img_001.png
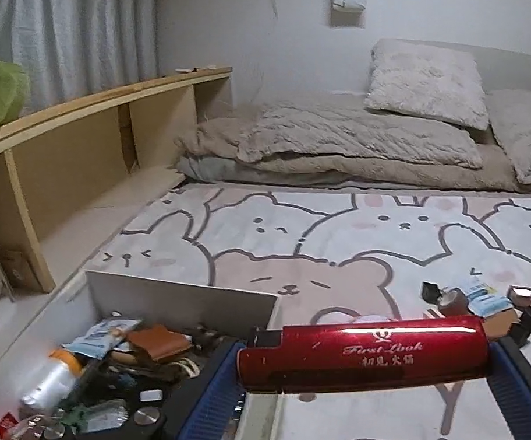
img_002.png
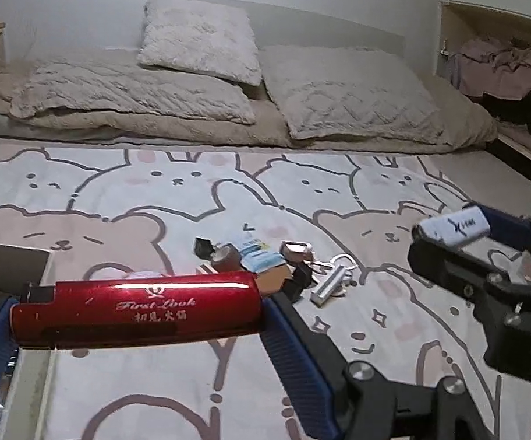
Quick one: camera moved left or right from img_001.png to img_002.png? right
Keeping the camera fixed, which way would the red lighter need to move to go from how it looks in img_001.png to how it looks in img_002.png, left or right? left
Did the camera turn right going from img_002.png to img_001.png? no
